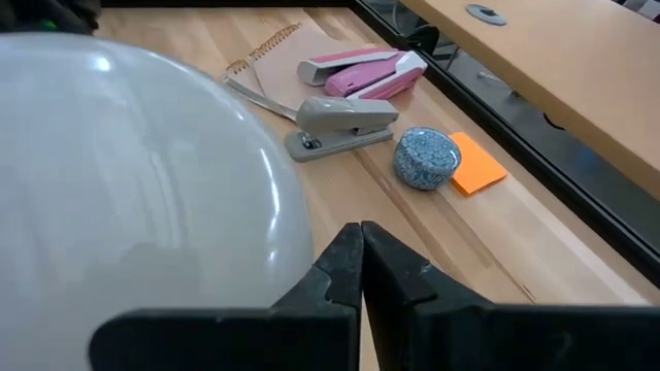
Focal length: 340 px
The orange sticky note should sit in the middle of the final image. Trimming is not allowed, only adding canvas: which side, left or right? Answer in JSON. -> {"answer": "right"}
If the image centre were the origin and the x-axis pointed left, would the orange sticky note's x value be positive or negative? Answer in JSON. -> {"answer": "negative"}
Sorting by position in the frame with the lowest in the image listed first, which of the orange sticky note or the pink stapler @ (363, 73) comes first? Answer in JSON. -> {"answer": "the orange sticky note"}
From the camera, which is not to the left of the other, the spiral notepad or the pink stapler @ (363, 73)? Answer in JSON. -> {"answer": "the pink stapler"}
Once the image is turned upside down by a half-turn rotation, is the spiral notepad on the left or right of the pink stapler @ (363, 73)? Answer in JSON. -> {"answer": "right"}
